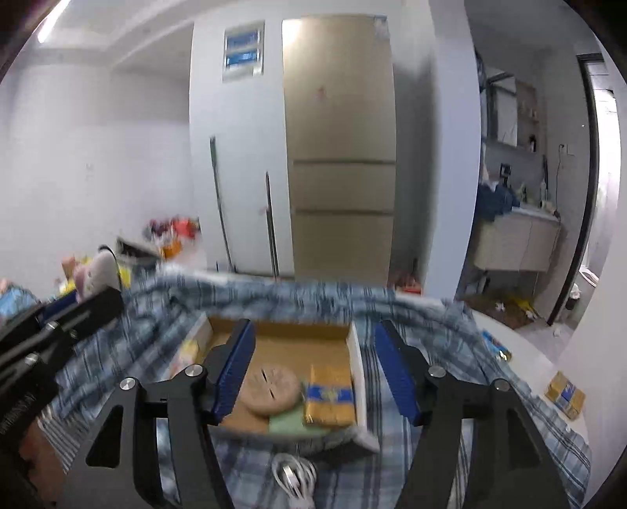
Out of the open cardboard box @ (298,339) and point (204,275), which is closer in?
the open cardboard box @ (298,339)
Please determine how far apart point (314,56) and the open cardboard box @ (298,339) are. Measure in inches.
46.5 inches
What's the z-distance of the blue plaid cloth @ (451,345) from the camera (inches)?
12.1 inches
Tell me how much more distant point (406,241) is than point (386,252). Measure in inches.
16.4 inches
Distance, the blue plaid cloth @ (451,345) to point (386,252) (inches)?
37.0 inches
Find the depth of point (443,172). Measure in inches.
41.1 inches
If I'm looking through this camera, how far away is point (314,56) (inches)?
32.5 inches
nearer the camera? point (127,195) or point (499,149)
point (499,149)
